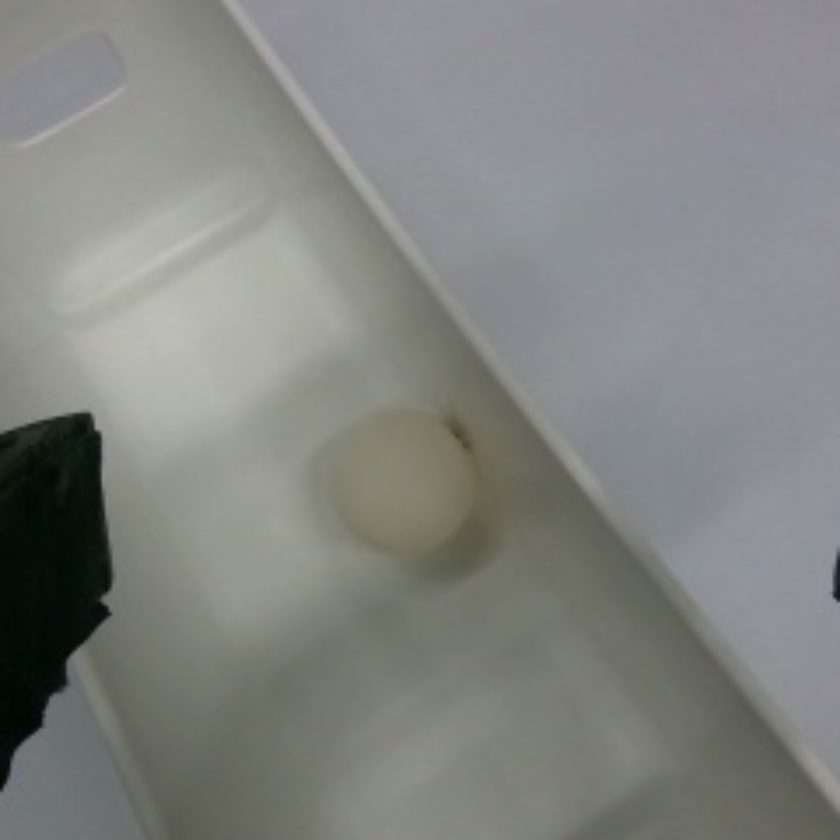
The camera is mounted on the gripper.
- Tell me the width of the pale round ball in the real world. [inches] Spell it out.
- two inches
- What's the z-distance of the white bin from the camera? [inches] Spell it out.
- five inches
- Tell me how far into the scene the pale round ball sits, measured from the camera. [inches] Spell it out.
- nine inches
